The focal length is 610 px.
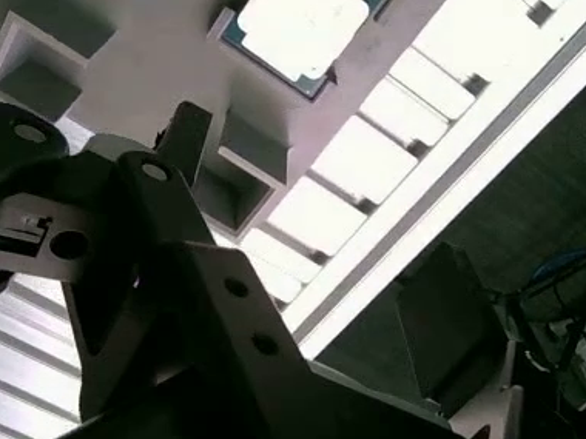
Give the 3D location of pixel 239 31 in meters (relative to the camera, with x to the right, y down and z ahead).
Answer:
(-0.022, -0.078, 0.254)

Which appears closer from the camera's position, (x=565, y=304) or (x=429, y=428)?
(x=429, y=428)

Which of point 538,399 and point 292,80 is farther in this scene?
point 292,80

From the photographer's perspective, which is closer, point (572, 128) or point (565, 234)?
point (572, 128)

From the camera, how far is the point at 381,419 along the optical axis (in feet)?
0.282

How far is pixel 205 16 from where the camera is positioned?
0.861 feet

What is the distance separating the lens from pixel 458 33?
273 mm

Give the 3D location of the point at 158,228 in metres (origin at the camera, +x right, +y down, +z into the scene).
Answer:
(-0.022, 0.002, 0.097)

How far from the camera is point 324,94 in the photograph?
26.9cm

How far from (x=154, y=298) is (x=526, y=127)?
0.810 ft

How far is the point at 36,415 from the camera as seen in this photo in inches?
15.67

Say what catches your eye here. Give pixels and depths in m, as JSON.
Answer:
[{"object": "cpu", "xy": [301, 11], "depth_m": 0.247}]

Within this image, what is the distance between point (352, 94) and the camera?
11.01 inches

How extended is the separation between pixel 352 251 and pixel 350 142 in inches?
2.52

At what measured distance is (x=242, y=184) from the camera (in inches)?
11.82

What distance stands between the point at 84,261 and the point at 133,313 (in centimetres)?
1.5

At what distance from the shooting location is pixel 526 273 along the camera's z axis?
135.5 cm

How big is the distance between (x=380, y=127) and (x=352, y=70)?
3.6 centimetres
